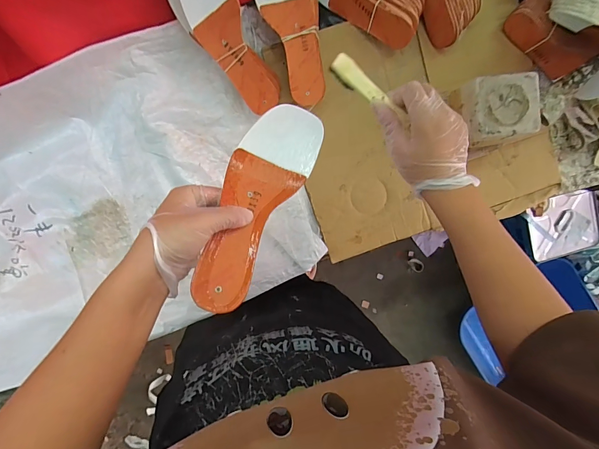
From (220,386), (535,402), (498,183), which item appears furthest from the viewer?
(498,183)

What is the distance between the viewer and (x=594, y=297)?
1339mm

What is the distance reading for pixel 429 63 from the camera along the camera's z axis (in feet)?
2.27

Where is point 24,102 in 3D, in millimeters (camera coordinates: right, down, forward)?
(-449, -199, 576)

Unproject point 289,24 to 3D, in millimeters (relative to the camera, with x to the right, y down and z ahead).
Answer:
(-17, -337, 595)

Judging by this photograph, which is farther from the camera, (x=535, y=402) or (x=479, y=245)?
(x=479, y=245)

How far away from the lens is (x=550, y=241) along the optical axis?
1.19 m

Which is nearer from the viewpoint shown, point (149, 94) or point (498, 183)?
point (149, 94)

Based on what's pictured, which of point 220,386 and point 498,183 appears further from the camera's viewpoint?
point 498,183

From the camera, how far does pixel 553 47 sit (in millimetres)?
676

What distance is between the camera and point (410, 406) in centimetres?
22.5

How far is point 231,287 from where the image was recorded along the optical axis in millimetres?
340

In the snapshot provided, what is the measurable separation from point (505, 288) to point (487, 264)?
1.16 inches

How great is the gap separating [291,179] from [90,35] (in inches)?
17.16

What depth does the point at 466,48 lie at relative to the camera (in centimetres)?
68.2

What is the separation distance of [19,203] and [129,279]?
1.603 ft

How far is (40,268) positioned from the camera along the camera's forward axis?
0.61 metres

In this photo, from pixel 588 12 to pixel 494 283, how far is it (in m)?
0.54

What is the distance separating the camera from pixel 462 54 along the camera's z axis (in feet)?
2.26

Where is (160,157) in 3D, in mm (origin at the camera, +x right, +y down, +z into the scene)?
(-255, -121, 638)

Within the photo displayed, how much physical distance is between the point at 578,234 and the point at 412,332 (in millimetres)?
702

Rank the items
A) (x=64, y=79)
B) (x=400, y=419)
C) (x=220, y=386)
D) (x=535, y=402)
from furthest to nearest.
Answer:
(x=64, y=79), (x=220, y=386), (x=535, y=402), (x=400, y=419)

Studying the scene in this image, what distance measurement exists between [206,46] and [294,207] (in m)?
0.31
